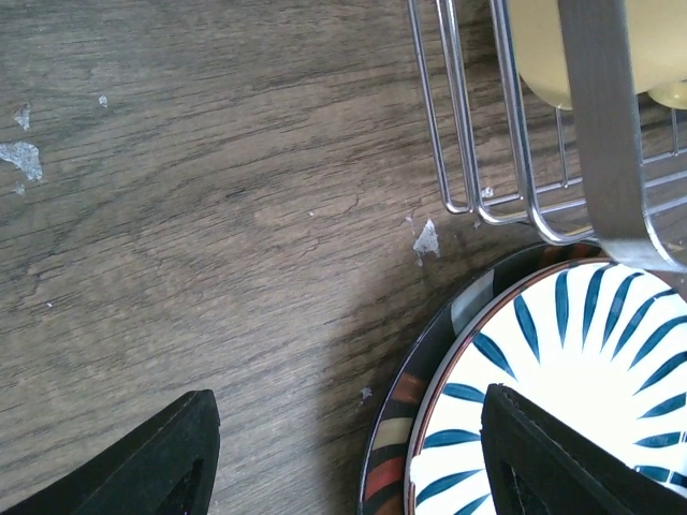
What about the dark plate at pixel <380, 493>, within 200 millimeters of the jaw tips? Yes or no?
yes
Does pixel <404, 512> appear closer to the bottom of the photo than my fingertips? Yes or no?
yes
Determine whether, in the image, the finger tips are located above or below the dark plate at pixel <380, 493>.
above
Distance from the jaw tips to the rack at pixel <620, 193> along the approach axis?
~0.018 meters
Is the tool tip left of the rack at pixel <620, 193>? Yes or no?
yes
